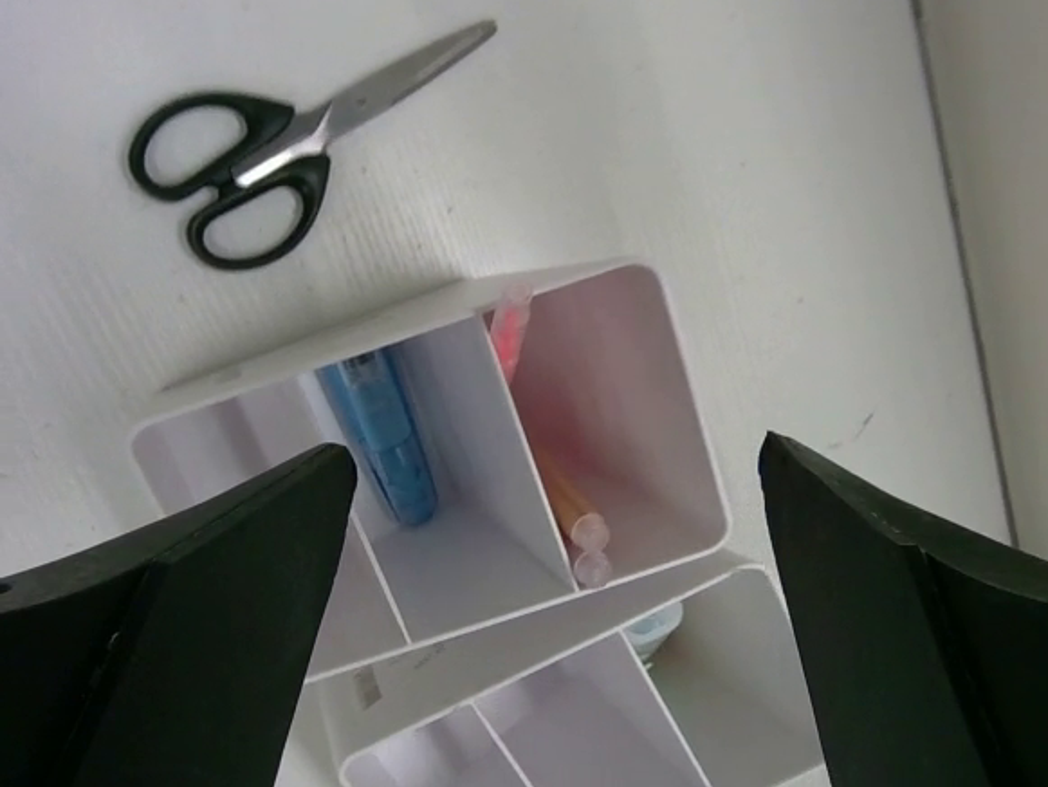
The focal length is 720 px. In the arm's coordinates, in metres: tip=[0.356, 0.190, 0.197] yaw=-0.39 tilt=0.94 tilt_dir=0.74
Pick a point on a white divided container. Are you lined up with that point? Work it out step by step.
White divided container: at (603, 394)
Spot straight below the gripper: (374, 398)
Offset right in the image: about 0.059 m
Offset up in the image: about 0.004 m
Image right, in the arm's axes = (cos(yaw), sin(yaw)) = (cos(-0.39), sin(-0.39)) = (0.925, -0.380)
Image up, in the arm's axes = (-sin(yaw), cos(yaw)) = (0.380, 0.925)
Move = offset right * image right + offset up * image up = 0.059 * (0.925, -0.380) + 0.004 * (0.380, 0.925) = (0.056, -0.019) m
Target = tip + move = (0.356, 0.190) + (0.056, -0.019) = (0.412, 0.171) m
Length of the move = sqrt(0.056^2 + (-0.019)^2) = 0.059 m
Lined up (within 0.02 m)? 0.059 >= 0.02, so no
